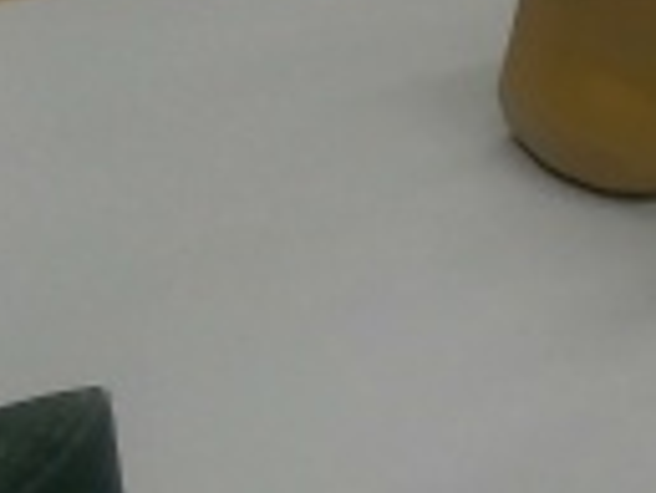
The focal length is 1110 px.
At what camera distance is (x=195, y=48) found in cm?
38.5

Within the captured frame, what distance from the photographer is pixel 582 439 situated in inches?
8.75

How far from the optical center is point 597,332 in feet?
0.824

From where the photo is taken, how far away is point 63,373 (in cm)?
24.8

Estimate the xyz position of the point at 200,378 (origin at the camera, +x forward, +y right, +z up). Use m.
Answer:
(0.244, -0.026, -0.029)

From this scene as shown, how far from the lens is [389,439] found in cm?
22.5

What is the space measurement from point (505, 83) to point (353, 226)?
62 mm

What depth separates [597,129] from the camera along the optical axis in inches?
11.35

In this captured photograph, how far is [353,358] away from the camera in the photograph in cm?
24.7

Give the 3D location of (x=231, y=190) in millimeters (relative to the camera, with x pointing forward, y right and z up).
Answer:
(309, -24, 14)

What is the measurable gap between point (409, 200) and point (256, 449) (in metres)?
0.100

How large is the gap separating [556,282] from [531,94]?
0.195ft

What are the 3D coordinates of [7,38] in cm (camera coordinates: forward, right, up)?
(39.1, -9.9, 6.5)

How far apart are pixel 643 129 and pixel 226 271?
0.366ft

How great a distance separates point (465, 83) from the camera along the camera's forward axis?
0.361 meters

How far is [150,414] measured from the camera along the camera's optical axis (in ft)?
0.773
